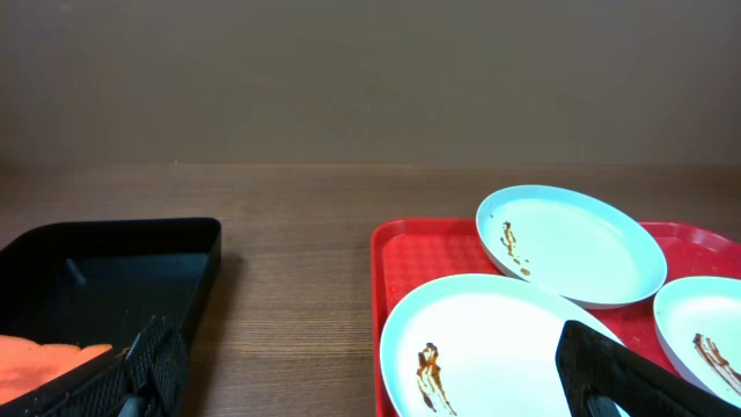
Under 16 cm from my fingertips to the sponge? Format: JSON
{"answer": false}
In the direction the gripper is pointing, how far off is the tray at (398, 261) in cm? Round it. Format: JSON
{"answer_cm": 26}
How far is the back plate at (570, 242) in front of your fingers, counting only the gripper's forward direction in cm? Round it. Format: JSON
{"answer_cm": 29}
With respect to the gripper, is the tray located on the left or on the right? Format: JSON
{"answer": "right"}
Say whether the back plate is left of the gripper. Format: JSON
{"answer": false}
